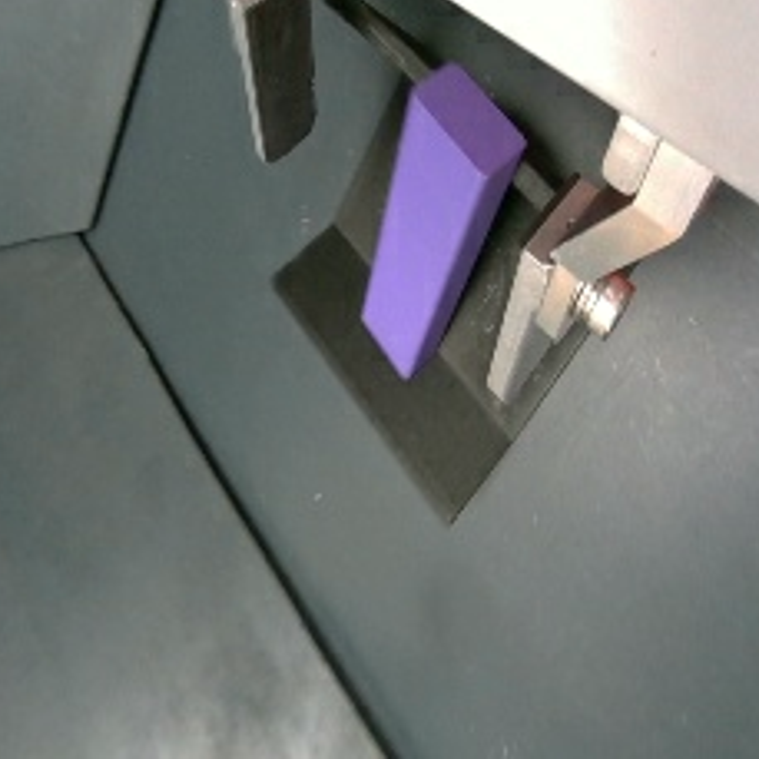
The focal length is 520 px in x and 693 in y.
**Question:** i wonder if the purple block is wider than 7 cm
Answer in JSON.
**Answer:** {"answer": false}

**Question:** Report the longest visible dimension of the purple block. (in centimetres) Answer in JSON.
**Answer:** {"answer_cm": 9.9}

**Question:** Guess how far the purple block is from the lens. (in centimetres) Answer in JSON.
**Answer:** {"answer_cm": 15.1}

